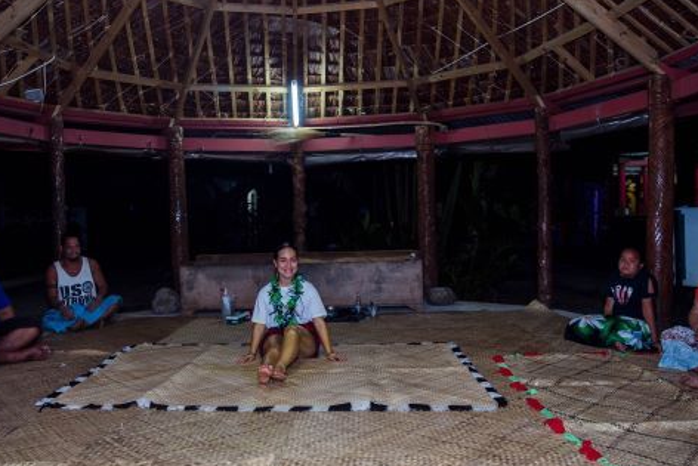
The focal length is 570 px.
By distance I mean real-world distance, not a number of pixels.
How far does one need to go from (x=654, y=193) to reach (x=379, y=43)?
13.7 ft

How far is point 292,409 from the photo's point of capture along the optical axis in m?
3.61

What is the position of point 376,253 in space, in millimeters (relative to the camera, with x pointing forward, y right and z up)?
(7758, 363, -283)

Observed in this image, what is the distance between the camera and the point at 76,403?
147 inches

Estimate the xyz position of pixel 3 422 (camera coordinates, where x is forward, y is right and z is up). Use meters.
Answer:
(3.41, -2.14, -1.17)

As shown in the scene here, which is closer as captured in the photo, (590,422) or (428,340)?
(590,422)

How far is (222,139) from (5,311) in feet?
15.1

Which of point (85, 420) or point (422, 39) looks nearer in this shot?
point (85, 420)

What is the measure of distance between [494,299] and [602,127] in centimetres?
297

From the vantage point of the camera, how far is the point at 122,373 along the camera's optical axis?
4.46m

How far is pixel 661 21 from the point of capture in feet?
18.8

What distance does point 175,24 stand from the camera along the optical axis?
25.5 ft

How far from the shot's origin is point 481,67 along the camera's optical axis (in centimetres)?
801

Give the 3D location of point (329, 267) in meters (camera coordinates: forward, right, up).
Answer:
(7.32, -0.26, -0.44)

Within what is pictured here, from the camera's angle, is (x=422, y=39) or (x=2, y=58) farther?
(x=422, y=39)

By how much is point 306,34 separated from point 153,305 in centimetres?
440

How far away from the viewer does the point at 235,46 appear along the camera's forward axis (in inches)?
331

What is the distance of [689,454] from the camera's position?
9.60ft

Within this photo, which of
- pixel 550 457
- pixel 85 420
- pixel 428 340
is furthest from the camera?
pixel 428 340

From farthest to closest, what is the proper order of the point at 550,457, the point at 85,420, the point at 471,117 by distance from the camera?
1. the point at 471,117
2. the point at 85,420
3. the point at 550,457

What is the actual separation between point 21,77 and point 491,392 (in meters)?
6.44

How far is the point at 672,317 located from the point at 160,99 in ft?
24.3

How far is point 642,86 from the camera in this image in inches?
272
